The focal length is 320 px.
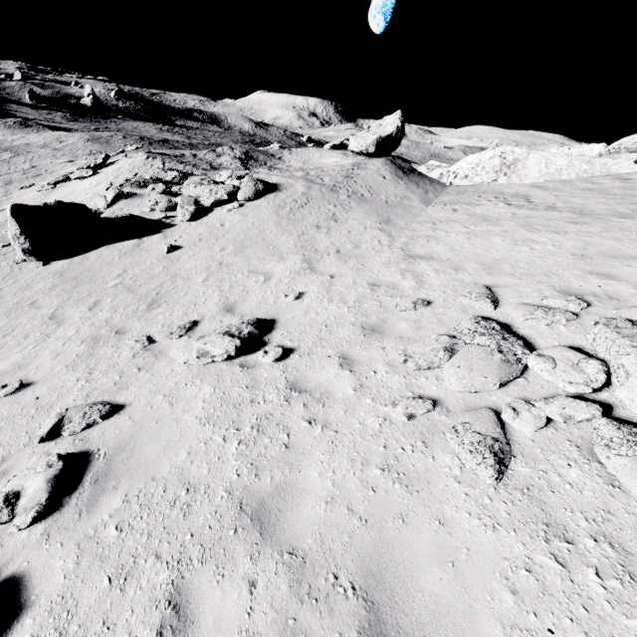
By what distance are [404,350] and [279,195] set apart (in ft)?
42.3

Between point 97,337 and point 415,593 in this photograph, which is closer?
point 415,593

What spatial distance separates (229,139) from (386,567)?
295 feet

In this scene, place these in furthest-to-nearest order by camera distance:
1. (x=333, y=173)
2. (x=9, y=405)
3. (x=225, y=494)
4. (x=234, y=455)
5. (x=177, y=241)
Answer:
(x=333, y=173)
(x=177, y=241)
(x=9, y=405)
(x=234, y=455)
(x=225, y=494)

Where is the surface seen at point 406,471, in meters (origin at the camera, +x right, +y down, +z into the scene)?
(1.12, 1.94, 4.05)

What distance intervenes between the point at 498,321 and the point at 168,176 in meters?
18.4

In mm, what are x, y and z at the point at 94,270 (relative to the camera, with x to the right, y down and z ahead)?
(-8682, -1867, 12320)

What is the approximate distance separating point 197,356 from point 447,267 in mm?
6883

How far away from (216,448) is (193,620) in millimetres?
2034

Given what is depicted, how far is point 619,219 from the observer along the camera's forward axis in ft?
32.0

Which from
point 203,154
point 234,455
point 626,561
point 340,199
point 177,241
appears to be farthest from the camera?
point 203,154

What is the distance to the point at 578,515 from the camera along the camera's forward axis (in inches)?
131

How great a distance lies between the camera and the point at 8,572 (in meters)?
3.82

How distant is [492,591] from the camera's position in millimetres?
2934

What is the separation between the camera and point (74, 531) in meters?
4.12

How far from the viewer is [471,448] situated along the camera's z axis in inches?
160

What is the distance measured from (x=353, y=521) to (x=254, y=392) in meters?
2.84

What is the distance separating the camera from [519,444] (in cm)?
409

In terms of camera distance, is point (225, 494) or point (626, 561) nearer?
point (626, 561)

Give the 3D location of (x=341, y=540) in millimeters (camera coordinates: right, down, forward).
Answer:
(258, 2451, 3510)

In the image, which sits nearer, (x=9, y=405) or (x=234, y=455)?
(x=234, y=455)

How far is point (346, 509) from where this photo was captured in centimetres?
379

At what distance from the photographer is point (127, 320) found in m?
8.85
